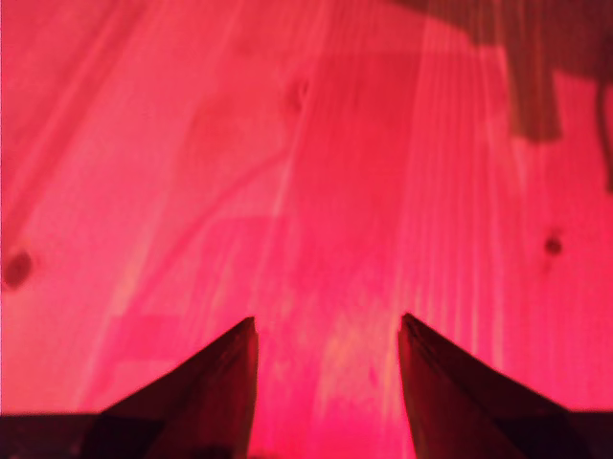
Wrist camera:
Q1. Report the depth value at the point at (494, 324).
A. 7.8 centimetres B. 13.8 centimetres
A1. B

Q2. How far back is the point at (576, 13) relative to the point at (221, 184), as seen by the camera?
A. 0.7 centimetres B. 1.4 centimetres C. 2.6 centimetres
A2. C

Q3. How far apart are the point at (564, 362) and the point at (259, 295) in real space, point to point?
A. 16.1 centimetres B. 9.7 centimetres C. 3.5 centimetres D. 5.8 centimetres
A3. B

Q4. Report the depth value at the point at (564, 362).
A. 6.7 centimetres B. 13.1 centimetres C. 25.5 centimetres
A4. B

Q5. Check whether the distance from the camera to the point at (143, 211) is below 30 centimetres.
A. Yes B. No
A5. A

